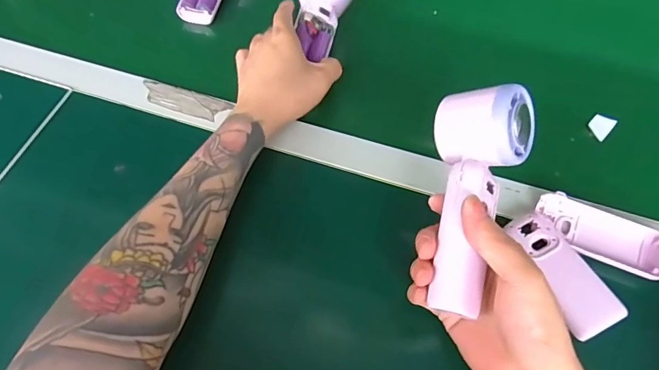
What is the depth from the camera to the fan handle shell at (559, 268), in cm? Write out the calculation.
Edge pixels: (530, 213), (605, 330)
Actual size across the line of sight ≈ 11.1 cm
Size in the image = √((605 - 530)² + (330 - 213)²) = 139 px
Focal length ≈ 440 px
Distance from the camera = focal length · actual size / size in the image = 440 · 11.1 / 139 = 35.1 cm
